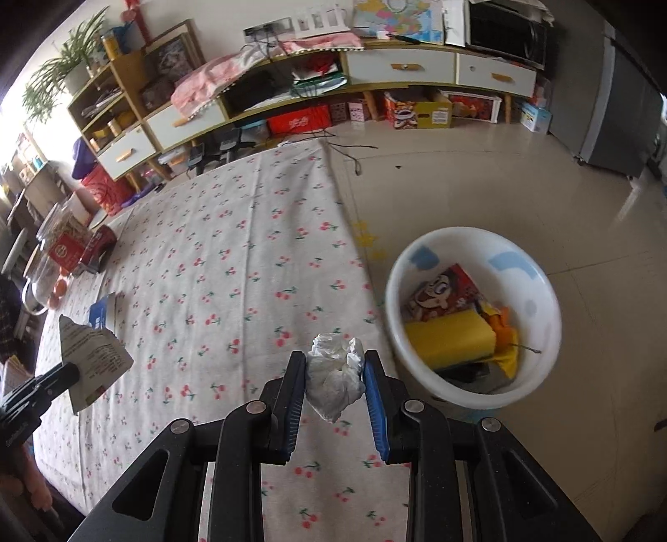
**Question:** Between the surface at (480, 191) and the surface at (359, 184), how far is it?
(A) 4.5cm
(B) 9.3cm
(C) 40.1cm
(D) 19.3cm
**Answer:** C

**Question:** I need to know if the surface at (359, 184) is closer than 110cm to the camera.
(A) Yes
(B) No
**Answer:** A

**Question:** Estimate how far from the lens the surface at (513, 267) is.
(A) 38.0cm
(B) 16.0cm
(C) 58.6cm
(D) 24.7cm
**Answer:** D

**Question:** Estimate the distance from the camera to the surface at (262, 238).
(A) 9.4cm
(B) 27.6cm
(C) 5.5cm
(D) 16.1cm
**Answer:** B

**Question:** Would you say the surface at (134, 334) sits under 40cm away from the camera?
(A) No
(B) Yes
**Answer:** B

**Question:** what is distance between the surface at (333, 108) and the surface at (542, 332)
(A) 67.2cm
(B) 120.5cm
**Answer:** B

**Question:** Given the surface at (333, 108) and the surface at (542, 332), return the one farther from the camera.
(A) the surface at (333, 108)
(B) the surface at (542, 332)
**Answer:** A

